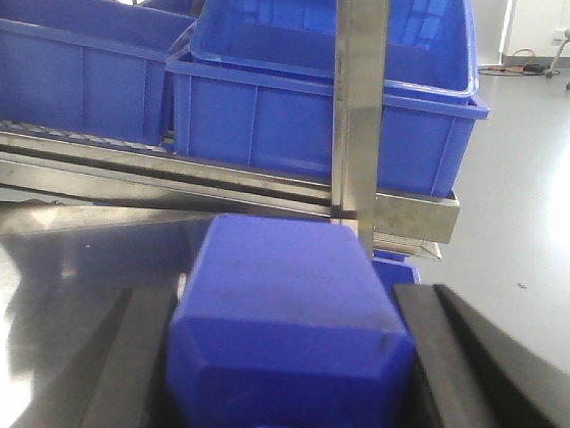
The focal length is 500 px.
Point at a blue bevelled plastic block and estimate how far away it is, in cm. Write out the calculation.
Pixel: (288, 337)
Endpoints: (169, 330), (406, 330)
Apparent span = 406 − 169 = 237 px
Actual span ≈ 3.9 cm
Distance from the camera = focal length × actual span ÷ apparent span = 500 × 3.9 ÷ 237 = 8.2 cm
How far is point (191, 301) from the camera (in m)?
0.09
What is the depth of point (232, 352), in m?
0.08
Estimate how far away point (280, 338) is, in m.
0.08
